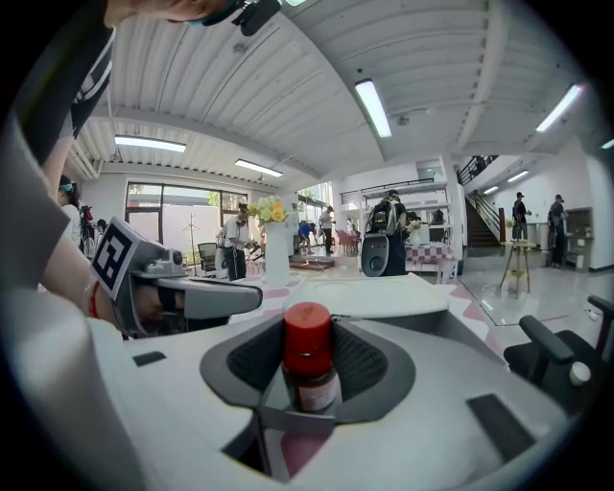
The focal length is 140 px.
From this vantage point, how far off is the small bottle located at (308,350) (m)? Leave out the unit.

0.08

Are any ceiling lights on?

Yes, several ceiling lights are on.

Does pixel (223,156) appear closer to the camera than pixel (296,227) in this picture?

yes

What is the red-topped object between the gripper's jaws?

A small bottle

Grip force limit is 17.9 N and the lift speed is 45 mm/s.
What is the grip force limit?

The grip force limit is 17.9 N.

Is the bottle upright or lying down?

Upright

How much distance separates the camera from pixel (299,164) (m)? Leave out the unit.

3.61

